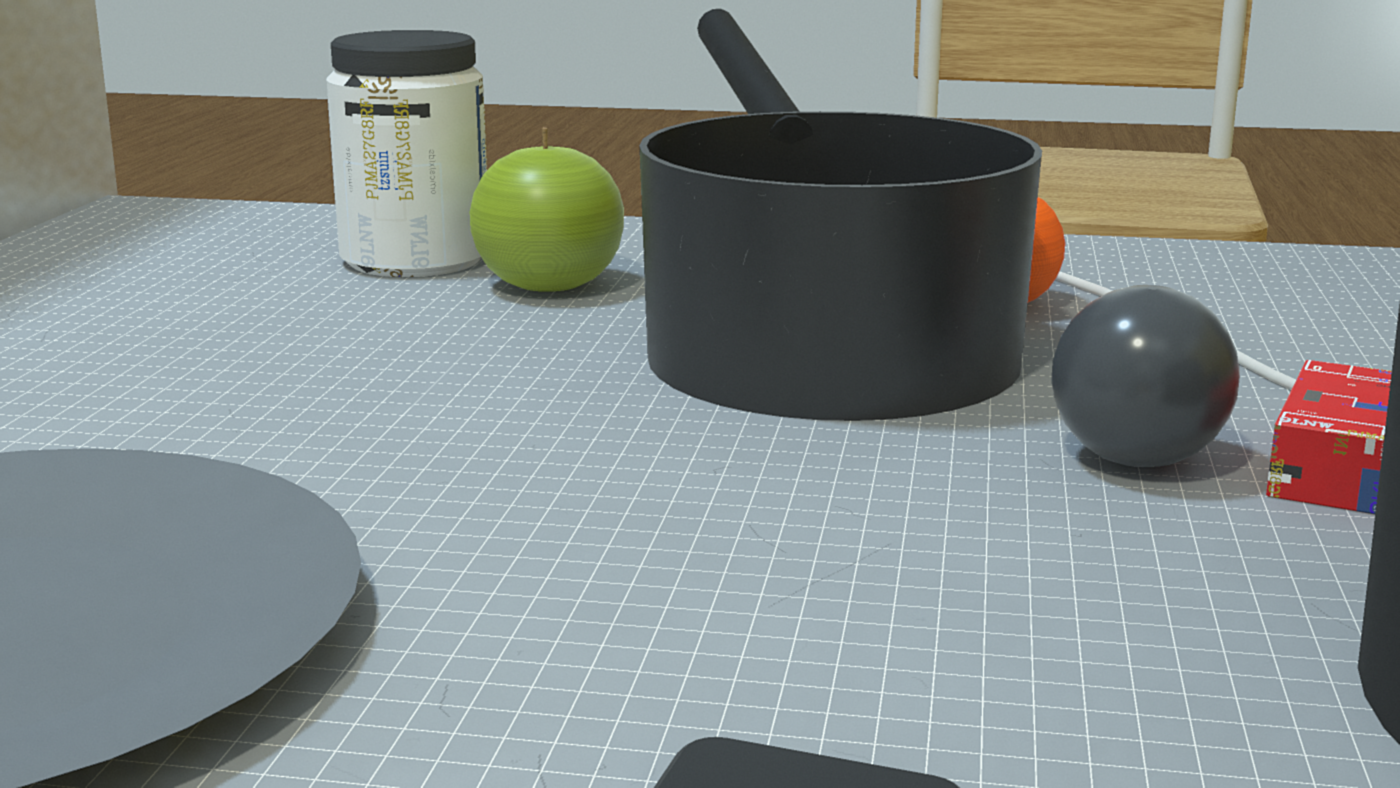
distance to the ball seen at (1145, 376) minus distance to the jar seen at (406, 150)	-261 mm
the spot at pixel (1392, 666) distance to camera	433 mm
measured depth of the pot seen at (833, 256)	639 mm
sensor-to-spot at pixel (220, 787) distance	412 mm
